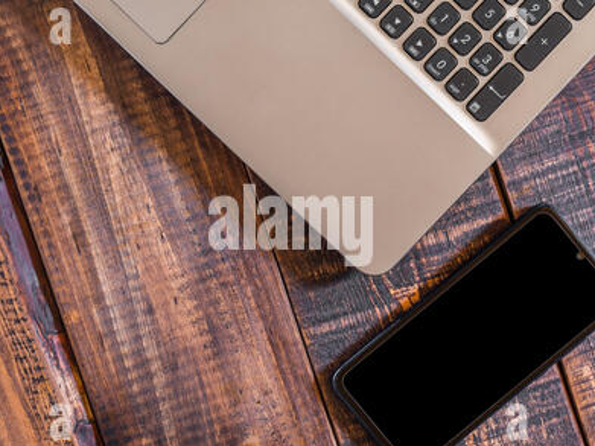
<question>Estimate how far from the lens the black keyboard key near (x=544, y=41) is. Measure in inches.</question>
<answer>18.4 in</answer>
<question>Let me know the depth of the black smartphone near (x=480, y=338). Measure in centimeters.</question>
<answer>53.7 cm</answer>
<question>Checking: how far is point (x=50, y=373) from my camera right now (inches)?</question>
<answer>21.1 in</answer>
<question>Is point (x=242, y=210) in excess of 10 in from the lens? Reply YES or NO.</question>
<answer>YES</answer>
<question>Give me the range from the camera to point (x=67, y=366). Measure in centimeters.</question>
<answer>53.8 cm</answer>
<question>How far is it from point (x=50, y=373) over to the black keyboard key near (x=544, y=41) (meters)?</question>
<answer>0.331 m</answer>
